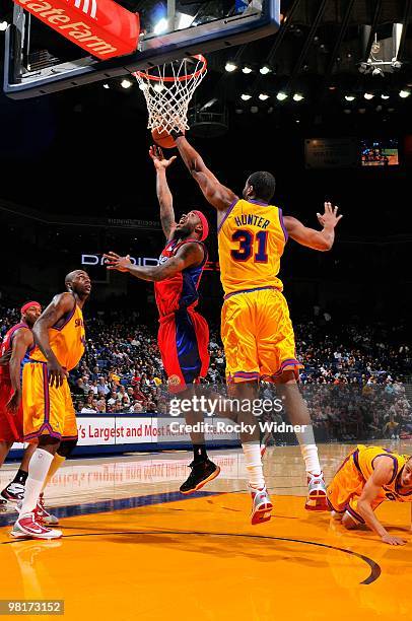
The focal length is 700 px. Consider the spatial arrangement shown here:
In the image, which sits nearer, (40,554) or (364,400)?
(40,554)

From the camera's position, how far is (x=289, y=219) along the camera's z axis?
5406mm

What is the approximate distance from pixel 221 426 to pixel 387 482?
1330 centimetres

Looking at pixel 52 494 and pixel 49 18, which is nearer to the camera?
pixel 49 18

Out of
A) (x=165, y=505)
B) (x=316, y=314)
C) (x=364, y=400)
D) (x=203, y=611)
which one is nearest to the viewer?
(x=203, y=611)

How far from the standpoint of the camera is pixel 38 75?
6465 millimetres

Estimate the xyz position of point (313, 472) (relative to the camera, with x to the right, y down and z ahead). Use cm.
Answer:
(75, 114, 495)

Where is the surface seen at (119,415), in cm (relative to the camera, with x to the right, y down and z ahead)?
(-197, 239, 1597)

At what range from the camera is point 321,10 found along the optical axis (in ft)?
55.6

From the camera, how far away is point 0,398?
729 cm

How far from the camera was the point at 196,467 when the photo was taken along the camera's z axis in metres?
5.61

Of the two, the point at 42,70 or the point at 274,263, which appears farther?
the point at 42,70

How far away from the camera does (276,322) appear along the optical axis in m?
5.18

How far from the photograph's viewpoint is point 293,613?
3.33 meters

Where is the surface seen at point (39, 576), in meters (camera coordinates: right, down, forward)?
(-0.95, 1.51, 3.99)

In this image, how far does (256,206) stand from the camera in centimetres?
536

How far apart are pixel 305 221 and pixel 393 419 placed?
14.1 m

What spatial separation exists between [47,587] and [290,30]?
55.5 feet

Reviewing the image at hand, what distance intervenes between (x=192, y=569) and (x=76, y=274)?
9.16ft

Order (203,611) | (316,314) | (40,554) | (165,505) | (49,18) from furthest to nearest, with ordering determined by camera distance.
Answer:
(316,314)
(165,505)
(49,18)
(40,554)
(203,611)

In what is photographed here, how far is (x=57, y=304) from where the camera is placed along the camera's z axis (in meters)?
5.75

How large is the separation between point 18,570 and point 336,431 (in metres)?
15.3

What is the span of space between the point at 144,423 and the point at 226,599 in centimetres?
1328
